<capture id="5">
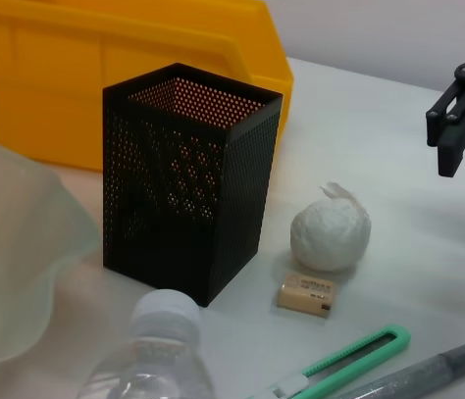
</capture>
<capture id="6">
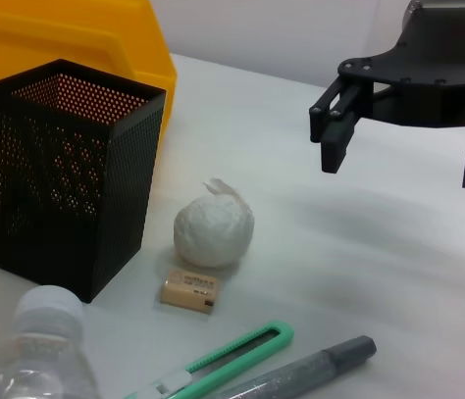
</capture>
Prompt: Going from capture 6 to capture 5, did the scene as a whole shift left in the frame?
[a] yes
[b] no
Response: [b]

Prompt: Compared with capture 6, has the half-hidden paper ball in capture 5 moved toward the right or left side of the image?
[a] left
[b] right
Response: [b]

